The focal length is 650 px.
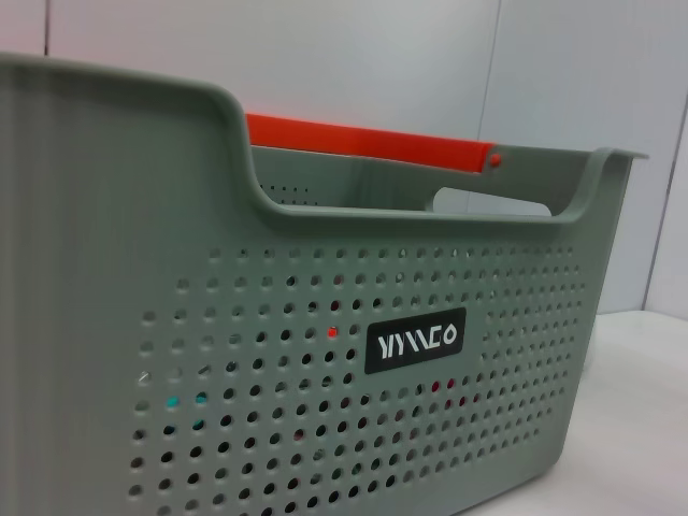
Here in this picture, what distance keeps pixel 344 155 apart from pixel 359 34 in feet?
0.33

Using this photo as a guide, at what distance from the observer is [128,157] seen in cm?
19.4

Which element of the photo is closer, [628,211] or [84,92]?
[84,92]

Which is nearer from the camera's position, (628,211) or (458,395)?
(458,395)

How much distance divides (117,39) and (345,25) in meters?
0.19

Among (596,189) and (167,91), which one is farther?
(596,189)

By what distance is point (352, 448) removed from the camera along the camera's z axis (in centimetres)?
27.1

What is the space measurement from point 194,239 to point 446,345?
133mm

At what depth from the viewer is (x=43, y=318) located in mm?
194

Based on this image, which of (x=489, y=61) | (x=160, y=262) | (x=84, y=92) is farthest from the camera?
(x=489, y=61)

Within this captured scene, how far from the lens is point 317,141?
0.53 m

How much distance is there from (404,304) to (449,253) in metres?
0.03

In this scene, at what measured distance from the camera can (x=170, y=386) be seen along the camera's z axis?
0.720 ft

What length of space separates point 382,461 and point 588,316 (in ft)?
0.53

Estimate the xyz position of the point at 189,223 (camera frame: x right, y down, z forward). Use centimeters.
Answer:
(-4.7, -1.3, 20.9)

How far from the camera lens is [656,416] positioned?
51.9cm

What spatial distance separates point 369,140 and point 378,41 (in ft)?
0.28

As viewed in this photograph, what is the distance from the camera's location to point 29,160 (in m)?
0.18

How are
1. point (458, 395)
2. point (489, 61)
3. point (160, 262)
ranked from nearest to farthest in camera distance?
point (160, 262) → point (458, 395) → point (489, 61)

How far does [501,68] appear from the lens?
2.110 ft

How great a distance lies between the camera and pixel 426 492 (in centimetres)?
30.8

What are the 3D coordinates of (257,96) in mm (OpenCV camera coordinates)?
(-62, -128, 506)

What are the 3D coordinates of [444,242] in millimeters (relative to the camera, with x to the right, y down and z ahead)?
(45, -9, 275)
